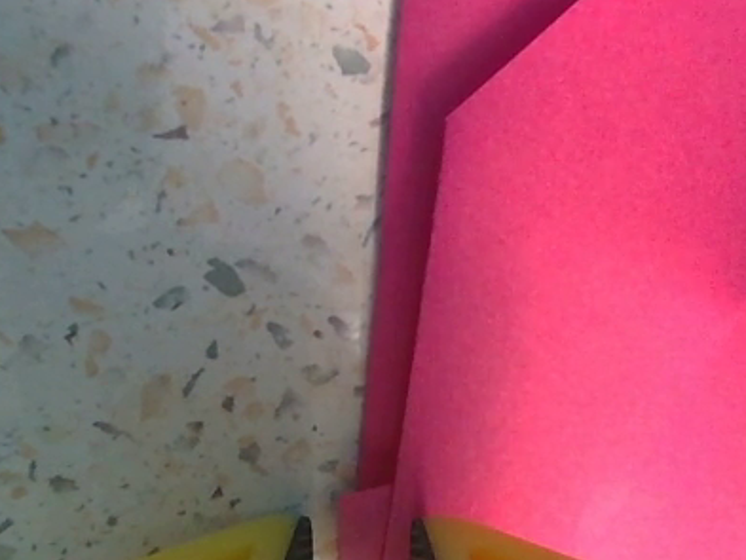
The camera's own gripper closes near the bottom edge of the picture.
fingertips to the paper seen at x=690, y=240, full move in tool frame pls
Right by 4.6cm / up by 3.0cm / forward by 2.9cm.
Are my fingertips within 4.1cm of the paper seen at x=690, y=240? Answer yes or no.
No.
